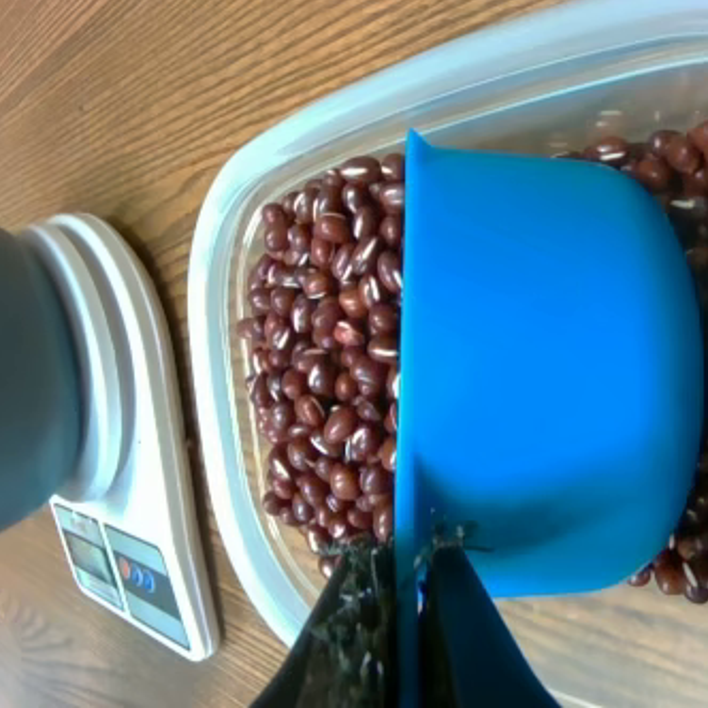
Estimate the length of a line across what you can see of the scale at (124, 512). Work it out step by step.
Physical size ≈ 21.7 cm
Opposite edges: (74, 215), (145, 631)
Size in pixels = sqrt((145 - 74)^2 + (631 - 215)^2) = 422 px
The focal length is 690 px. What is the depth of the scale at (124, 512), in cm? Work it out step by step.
Depth = focal length * physical size / size in pixels = 690 * 21.7 / 422 = 35.5 cm
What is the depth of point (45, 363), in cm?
29.1
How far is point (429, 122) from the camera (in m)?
0.12
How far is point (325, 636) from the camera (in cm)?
6.5
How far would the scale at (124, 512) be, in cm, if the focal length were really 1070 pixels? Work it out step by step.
Depth = focal length * physical size / size in pixels = 1070 * 21.7 / 422 = 55.0 cm
